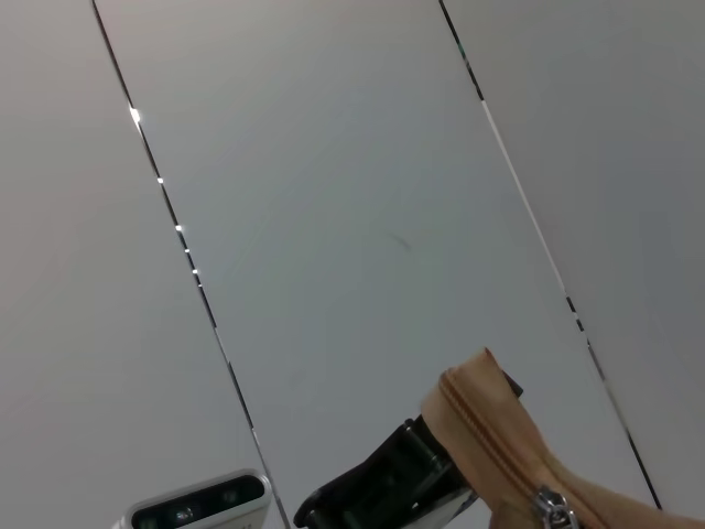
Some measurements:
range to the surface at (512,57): 744 millimetres
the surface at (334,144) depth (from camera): 770 millimetres
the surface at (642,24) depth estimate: 594 millimetres
